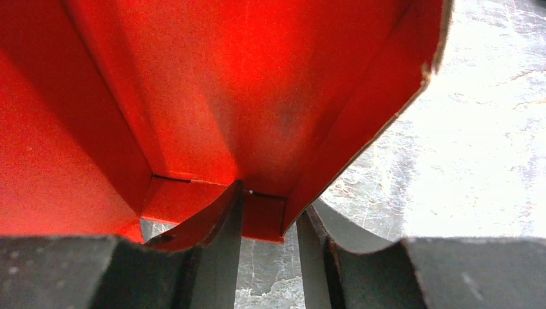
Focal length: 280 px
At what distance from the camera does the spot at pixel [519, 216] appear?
About 6.9 inches from the camera.
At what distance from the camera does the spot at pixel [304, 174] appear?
About 4.7 inches from the camera.
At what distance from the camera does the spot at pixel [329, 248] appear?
About 2.6 inches from the camera.
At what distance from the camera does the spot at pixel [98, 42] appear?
About 3.0 inches from the camera.
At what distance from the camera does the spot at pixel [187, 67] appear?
About 3.2 inches from the camera.
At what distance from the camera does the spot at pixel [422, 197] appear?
About 6.7 inches from the camera.
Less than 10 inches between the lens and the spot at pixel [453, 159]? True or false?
True.
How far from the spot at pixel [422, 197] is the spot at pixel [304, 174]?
~3.8 inches
